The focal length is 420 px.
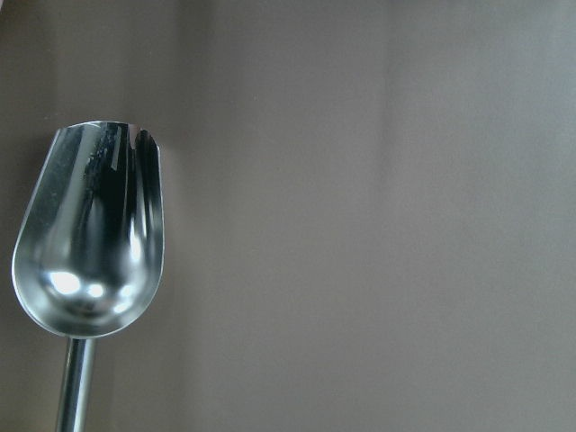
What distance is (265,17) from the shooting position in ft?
0.994

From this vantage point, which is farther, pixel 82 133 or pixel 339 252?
pixel 339 252

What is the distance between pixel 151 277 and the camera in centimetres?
29.5

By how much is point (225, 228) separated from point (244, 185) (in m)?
0.036

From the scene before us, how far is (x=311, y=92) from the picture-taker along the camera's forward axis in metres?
0.313

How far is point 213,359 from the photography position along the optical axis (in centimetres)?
33.8

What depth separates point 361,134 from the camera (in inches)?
12.58

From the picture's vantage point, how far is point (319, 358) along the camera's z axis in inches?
13.53

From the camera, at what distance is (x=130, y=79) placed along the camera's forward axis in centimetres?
30.3

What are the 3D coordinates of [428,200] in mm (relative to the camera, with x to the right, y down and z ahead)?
(111, -12, 331)

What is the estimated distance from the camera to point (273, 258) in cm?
32.9

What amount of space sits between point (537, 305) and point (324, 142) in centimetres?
22.8

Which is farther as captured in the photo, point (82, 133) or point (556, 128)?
point (556, 128)

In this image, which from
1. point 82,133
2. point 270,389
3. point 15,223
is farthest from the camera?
point 270,389

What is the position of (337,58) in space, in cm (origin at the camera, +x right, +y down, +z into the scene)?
(3.6, -11.7, 31.0)

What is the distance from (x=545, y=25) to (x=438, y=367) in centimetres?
28.6

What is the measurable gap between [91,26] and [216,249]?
184 mm

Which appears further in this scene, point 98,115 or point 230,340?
point 230,340

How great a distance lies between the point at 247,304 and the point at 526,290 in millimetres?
232

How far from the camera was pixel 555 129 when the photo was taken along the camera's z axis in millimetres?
329

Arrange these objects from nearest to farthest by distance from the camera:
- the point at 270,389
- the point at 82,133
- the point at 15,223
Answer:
the point at 82,133
the point at 15,223
the point at 270,389

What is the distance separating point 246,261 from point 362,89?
0.523 ft

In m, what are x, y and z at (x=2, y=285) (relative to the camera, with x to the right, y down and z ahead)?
(-0.219, 0.054, 0.317)
